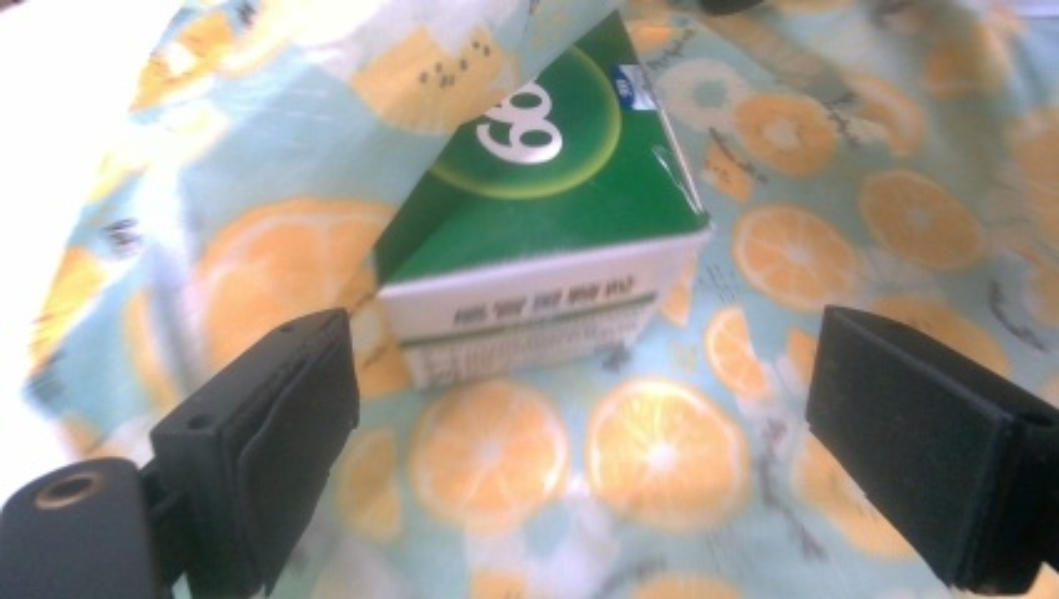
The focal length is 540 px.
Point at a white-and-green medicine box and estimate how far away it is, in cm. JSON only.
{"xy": [550, 228], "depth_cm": 11.9}
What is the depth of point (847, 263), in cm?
21.2
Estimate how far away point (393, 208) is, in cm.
12.2
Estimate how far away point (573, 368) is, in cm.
18.3
